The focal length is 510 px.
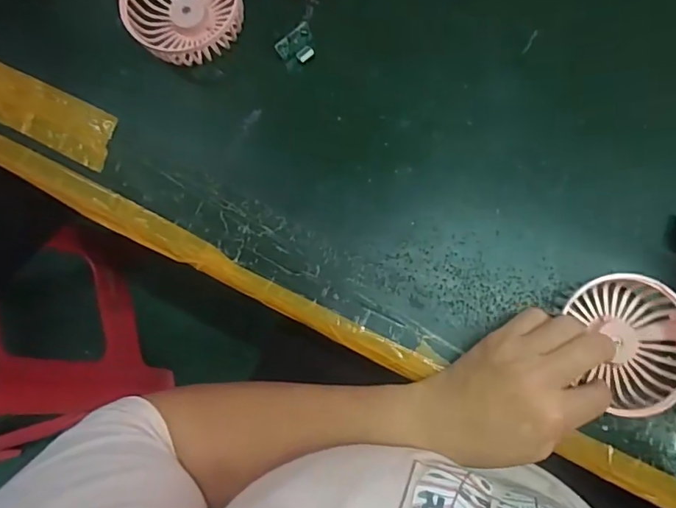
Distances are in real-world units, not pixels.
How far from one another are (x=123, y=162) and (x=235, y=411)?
0.215 meters

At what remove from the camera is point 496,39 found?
391 millimetres

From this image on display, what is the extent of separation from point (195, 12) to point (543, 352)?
1.196 feet

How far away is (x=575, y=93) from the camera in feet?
1.226

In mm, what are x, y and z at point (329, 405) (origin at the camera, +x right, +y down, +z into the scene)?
(-4, 100, 345)

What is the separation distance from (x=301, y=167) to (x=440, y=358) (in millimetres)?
177

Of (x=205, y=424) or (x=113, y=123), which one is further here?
(x=113, y=123)

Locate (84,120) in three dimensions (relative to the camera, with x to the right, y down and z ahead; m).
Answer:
(-0.198, -0.107, 0.419)

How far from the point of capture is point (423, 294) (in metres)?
0.369

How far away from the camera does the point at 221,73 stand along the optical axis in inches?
16.34

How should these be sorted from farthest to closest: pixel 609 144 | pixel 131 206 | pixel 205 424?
pixel 131 206, pixel 609 144, pixel 205 424

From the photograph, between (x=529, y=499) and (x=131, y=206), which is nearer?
(x=529, y=499)

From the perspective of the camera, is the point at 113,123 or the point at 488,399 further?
the point at 113,123

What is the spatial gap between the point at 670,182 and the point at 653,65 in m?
0.095

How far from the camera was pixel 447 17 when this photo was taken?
39.9 cm

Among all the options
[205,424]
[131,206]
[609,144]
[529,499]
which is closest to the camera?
[529,499]

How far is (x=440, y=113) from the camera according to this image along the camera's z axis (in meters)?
0.386

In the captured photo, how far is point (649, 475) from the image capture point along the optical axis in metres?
0.330

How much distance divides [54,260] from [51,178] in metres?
0.653

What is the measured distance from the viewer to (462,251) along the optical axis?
1.215 ft

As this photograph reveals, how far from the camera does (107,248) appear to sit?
0.906m

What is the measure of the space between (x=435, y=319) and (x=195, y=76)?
270mm

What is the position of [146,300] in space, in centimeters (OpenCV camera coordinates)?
(-34.9, 8.3, 98.4)
